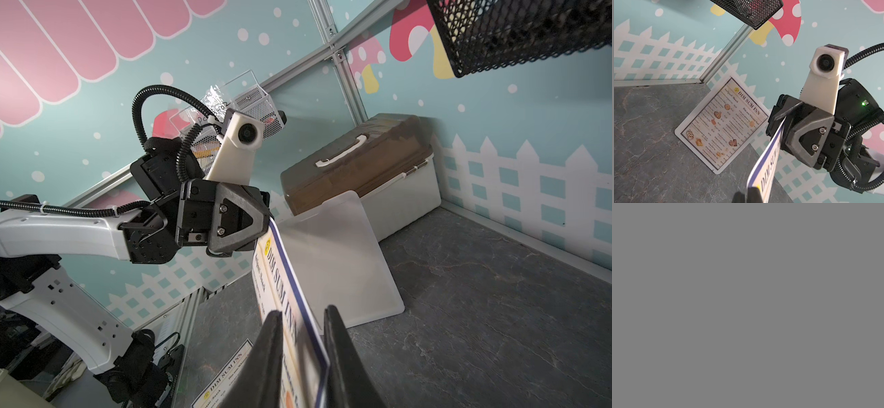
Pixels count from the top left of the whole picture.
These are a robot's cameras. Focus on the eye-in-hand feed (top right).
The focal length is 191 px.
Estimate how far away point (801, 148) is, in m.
0.208
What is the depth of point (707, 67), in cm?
85.6
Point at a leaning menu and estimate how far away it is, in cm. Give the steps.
Pixel: (721, 125)
Edges: (694, 153), (750, 94)
Size in the image = sqrt((750 - 694)^2 + (153 - 94)^2) = 81 px
Physical size ≈ 21.4 cm
Distance from the camera = focal length * physical size / size in the image = 191 * 21.4 / 81 = 50.5 cm
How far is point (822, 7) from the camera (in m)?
0.700
